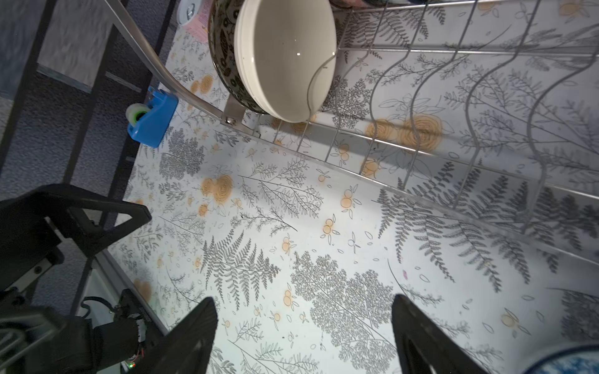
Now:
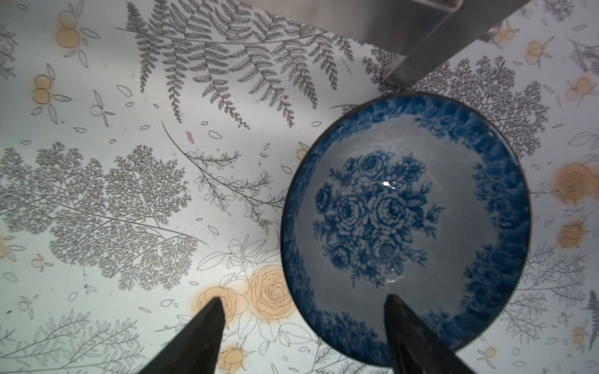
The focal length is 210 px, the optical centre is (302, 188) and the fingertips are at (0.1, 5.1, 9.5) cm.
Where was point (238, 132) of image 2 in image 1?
[444, 282]
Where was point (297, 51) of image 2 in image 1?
[510, 233]
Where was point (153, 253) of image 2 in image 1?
[364, 344]
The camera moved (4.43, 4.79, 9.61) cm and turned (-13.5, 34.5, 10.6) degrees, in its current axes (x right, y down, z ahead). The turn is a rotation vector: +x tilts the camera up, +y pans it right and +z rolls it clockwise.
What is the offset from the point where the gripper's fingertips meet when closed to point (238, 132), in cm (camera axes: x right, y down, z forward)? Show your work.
Same point in image 1: (444, 282)
Lens distortion: small, but non-square pixels can throw off triangulation
Depth ≈ 13.8 cm
Right of the camera ≈ -4.2 cm
Down from the camera ≈ -3.5 cm
Offset = (right, down, depth) − fingertips = (-4.2, -3.5, 13.8) − (0.1, 5.1, 9.5) = (-4.3, -8.6, 4.3) cm
Between the fingers? no
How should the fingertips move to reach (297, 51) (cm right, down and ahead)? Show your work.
Same point in image 1: (510, 233)
Lens distortion: small, but non-square pixels can throw off triangulation
Depth ≈ 13.7 cm
Right of the camera ≈ -0.3 cm
Down from the camera ≈ -8.4 cm
Offset = (right, down, depth) − fingertips = (-0.3, -8.4, 13.7) − (0.1, 5.1, 9.5) = (-0.4, -13.5, 4.2) cm
Between the fingers? no
